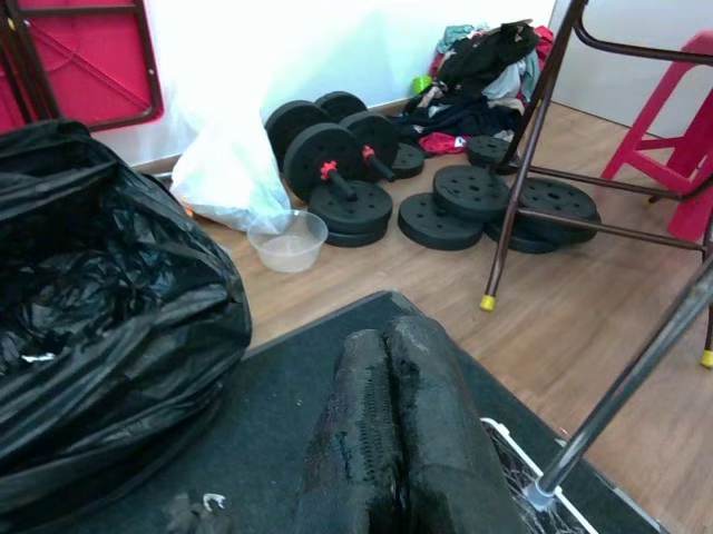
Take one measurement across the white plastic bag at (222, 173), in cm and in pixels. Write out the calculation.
Actual size ~ 24.0 cm
Edges: (206, 127), (242, 230)
Apparent size = sqrt((242 - 206)**2 + (230 - 127)**2) = 109 px
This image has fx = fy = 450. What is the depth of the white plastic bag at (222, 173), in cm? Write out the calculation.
Depth = focal length * actual size / apparent size = 450 * 24.0 / 109 = 99.1 cm
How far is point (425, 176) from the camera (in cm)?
135.2
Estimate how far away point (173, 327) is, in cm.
55.2
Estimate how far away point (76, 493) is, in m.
0.50
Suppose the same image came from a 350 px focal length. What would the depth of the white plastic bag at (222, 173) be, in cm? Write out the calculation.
Depth = focal length * actual size / apparent size = 350 * 24.0 / 109 = 77.1 cm
